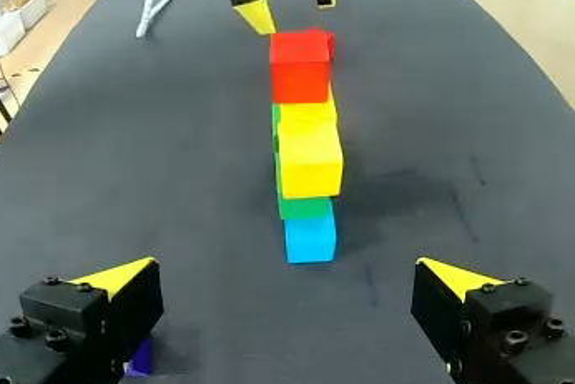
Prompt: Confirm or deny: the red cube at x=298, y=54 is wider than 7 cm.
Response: No

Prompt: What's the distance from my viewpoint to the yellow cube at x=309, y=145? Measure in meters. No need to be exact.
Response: The yellow cube at x=309, y=145 sits about 0.18 m away.

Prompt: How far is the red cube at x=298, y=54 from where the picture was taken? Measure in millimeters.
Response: Approximately 180 mm.

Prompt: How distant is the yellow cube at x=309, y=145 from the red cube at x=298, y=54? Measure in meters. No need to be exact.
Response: 0.05 m

